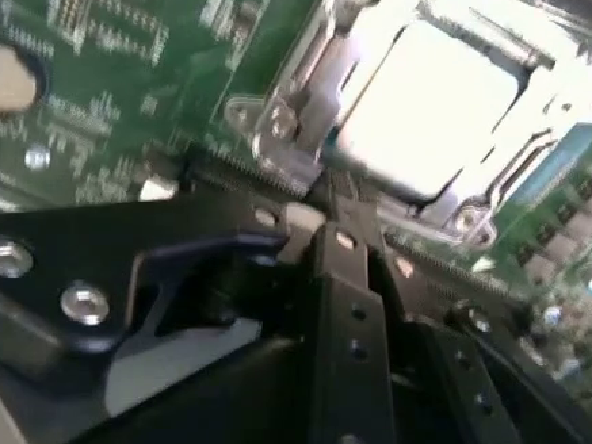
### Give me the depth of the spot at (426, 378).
9.0 centimeters.

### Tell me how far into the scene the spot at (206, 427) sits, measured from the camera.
6.6 centimeters.

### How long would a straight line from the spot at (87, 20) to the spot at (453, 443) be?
14.3 centimeters.

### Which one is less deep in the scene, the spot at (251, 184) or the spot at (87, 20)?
The spot at (87, 20).

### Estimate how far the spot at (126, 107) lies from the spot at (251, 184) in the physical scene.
4.6 centimeters.

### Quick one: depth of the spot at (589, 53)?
15.1 centimeters.

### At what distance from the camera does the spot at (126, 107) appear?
16.7 centimeters.

